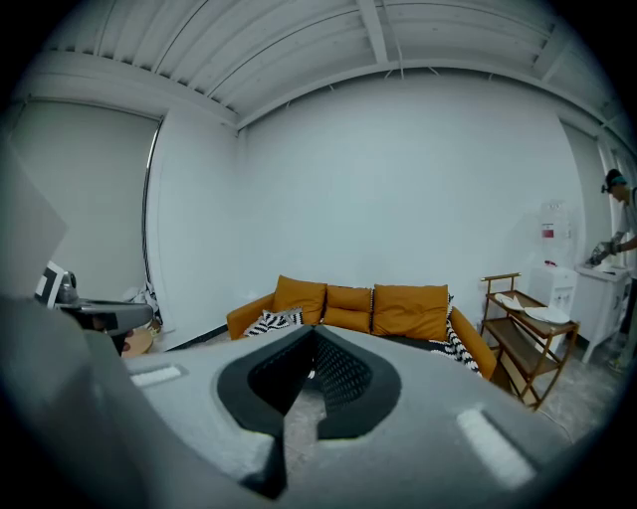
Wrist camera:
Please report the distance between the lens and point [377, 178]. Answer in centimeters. 113.7 centimeters
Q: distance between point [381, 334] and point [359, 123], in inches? 70.3 inches
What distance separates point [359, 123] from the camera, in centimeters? 114.0 centimeters
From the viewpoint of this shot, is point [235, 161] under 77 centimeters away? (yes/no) no
